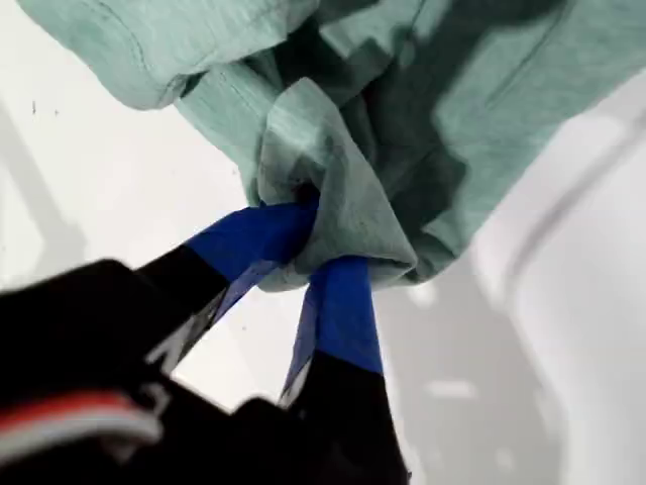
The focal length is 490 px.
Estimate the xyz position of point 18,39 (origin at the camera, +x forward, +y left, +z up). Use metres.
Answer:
(0.272, 0.164, 0.111)

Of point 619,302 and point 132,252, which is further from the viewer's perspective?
point 132,252

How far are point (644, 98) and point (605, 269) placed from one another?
6.5 cm

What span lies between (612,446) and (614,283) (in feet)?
0.241

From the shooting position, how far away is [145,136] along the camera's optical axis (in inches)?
10.13

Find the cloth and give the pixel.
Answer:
(333,151)

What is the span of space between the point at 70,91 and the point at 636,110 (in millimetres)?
265

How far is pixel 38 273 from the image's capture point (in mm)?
334

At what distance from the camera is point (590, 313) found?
204 mm

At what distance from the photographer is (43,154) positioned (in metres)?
0.293

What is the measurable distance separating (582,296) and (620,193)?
44 mm

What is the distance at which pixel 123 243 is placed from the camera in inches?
11.38

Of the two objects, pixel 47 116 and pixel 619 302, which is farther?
pixel 47 116

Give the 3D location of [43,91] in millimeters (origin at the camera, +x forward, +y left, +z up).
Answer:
(277, 153, 84)

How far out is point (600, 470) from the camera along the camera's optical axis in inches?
8.63

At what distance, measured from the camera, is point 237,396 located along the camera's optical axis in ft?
0.968

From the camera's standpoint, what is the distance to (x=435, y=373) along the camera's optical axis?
0.779 ft
